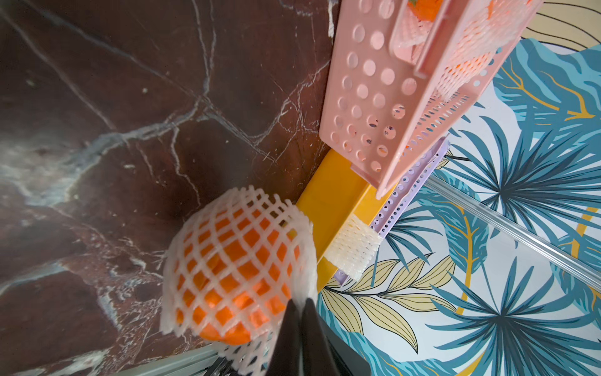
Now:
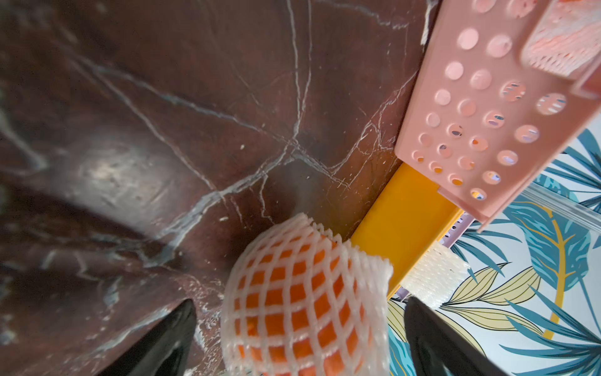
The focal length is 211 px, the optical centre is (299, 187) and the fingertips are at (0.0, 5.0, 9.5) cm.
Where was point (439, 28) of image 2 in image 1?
[340, 24]
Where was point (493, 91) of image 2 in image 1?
[377, 77]
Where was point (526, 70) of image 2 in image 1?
[392, 59]
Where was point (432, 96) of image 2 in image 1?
[340, 82]
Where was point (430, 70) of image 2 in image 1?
[337, 59]
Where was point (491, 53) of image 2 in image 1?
[373, 46]
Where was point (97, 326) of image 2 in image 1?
out of view
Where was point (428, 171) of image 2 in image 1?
[343, 150]
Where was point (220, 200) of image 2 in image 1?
[123, 144]
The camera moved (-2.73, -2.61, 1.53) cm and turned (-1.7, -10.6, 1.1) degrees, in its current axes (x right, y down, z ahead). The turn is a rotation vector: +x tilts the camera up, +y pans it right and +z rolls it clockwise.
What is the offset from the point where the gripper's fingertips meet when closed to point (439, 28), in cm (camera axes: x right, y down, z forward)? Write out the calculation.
In image 1: (340, 24)
Lens distortion: small
With the camera's turn undone = (340, 24) rotated by (1.7, 10.6, -1.1) degrees = (381, 3)
Shift in x = 381 - 439 = -58 px
Pixels from centre = 381 - 299 = 82 px
Depth = (focal length * move right - pixels from centre * move ahead) / shift = (211 * (-2.73) - 82 * 1.53) / (-58) = (-576.03 - 125.46) / (-58) = -701.49 / (-58) = 12.1 cm
Right of the camera ≈ 8.0 cm
Down from the camera ≈ -8.6 cm
From the fingertips = (right, down, depth) - fingertips = (8.0, -8.6, 12.1) - (0.0, 5.0, 9.5) = (8.0, -13.6, 2.6) cm
If I closed now, would that point be between the fingertips? no
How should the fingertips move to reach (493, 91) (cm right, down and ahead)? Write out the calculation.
In image 1: (377, 77)
Lens distortion: small
With the camera's turn undone = (377, 77) rotated by (1.7, 10.6, -1.1) degrees = (425, 56)
Shift in x = 425 - 493 = -68 px
Pixels from centre = 425 - 299 = 126 px
Depth = (focal length * move right - pixels from centre * move ahead) / shift = (211 * (-2.73) - 126 * 1.53) / (-68) = (-576.03 - 192.78) / (-68) = -768.81 / (-68) = 11.3 cm
Right of the camera ≈ 10.4 cm
Down from the camera ≈ -4.8 cm
From the fingertips = (right, down, depth) - fingertips = (10.4, -4.8, 11.3) - (0.0, 5.0, 9.5) = (10.4, -9.8, 1.8) cm
If I closed now, would that point be between the fingertips? no
